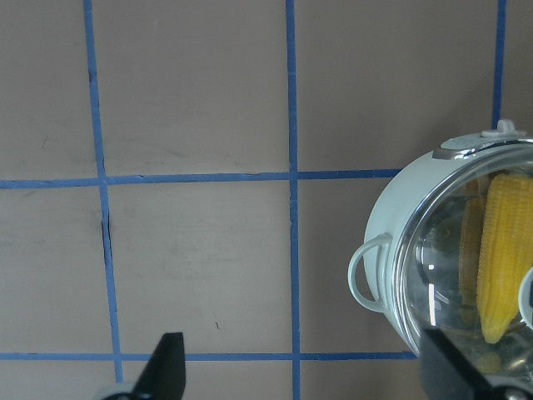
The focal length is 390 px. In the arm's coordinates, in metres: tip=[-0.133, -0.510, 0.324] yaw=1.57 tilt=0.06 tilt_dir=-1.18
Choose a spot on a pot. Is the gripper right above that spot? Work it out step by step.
Pot: at (382, 217)
Spot straight below the gripper: (292, 214)
Error right in the image ≈ 0.092 m
Error up in the image ≈ 0.011 m
Image right, in the arm's axes = (cos(yaw), sin(yaw)) = (cos(1.57), sin(1.57)) = (0.001, 1.000)
Image up, in the arm's axes = (-sin(yaw), cos(yaw)) = (-1.000, 0.001)
Move = error right * image right + error up * image up = 0.092 * (0.001, 1.000) + 0.011 * (-1.000, 0.001) = (-0.011, 0.092) m
Goal = tip + move = (-0.133, -0.510) + (-0.011, 0.092) = (-0.144, -0.418) m
Length of the move = sqrt((-0.011)^2 + 0.092^2) = 0.093 m
Lined up (within 0.02 m)? 0.093 >= 0.02, so no
